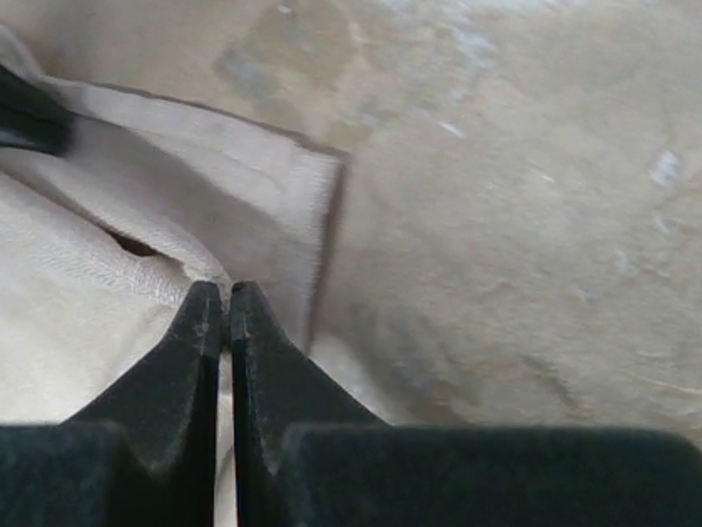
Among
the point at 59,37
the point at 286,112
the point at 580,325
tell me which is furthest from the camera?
the point at 59,37

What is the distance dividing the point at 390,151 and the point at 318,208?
20 mm

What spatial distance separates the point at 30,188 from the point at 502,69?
14.0 cm

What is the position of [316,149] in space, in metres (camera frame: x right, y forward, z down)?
(-0.008, 0.157, -0.025)

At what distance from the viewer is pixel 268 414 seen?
0.269 feet

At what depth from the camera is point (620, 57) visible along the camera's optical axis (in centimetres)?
12.5

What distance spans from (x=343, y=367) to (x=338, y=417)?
2.87 inches

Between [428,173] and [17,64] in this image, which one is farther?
[17,64]

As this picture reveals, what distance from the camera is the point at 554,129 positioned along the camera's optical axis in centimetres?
13.1

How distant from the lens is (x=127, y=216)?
7.15 inches

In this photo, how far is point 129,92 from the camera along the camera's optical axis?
190mm

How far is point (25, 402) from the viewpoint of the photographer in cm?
21.4

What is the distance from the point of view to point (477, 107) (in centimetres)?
13.8

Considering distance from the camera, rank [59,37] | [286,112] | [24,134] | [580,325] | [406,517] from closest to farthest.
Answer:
[406,517] < [580,325] < [286,112] < [24,134] < [59,37]

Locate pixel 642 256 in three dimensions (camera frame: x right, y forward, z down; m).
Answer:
(0.046, 0.124, -0.001)

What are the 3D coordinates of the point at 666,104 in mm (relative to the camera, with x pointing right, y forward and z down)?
(49, 122, -25)

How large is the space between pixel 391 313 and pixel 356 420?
67mm

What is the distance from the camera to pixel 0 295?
216 millimetres

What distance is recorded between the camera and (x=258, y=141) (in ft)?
0.54

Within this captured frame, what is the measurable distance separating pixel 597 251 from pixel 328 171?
5.5cm

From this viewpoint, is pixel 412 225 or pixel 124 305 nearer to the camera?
pixel 412 225

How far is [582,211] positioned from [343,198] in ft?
0.16
